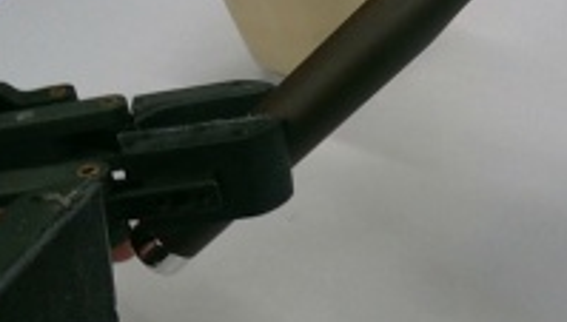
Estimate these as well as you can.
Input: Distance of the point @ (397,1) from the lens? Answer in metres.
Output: 0.151 m
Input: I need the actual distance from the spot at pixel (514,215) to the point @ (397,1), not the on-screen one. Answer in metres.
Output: 0.135 m
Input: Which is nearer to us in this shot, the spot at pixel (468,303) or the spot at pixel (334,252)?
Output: the spot at pixel (468,303)
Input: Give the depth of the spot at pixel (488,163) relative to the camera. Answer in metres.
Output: 0.272 m
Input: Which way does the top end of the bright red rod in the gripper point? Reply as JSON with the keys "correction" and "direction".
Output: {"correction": "The rod is dark brown or black, not bright red.", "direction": "upper right"}
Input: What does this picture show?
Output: A dark gripper holds a long, dark rod at a slant over a pale surface, with part of a cream-coloured object behind it.
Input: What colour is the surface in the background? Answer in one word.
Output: White
